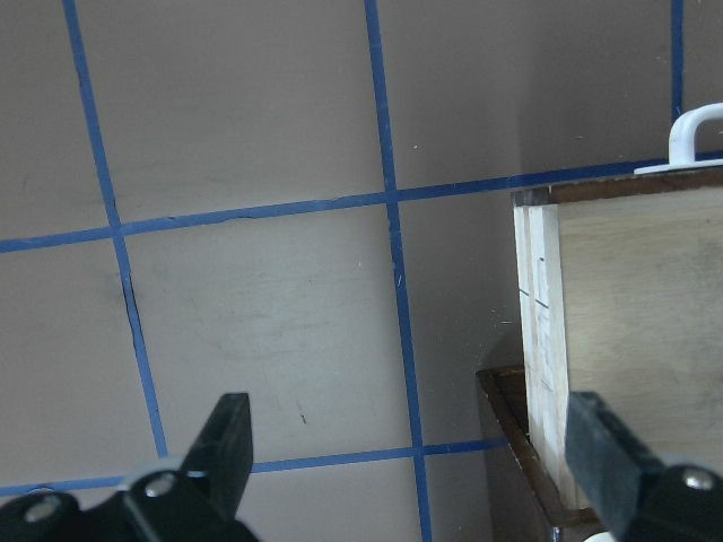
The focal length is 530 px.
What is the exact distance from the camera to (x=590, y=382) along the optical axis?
1.122 feet

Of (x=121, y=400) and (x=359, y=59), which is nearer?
(x=359, y=59)

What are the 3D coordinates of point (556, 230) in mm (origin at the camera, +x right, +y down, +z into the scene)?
(99, -21, 282)

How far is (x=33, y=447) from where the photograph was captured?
488 millimetres

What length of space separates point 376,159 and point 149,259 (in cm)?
21.2

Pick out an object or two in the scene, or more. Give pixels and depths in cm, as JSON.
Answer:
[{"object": "drawer", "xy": [542, 339], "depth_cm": 30.7}]

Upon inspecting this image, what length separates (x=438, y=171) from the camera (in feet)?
1.44

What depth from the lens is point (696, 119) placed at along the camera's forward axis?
0.29 m

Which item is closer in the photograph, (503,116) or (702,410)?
(702,410)

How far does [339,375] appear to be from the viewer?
472mm

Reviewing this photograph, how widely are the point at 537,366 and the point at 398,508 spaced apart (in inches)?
9.74

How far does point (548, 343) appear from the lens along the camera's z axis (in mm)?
295

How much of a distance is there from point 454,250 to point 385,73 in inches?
6.10

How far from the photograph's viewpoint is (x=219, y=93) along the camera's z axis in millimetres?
428

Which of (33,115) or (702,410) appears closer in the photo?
(702,410)

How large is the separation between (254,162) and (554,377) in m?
0.29

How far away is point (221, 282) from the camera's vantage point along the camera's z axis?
1.500 feet

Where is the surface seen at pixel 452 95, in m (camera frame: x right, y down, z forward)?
(0.066, -0.142, 0.427)
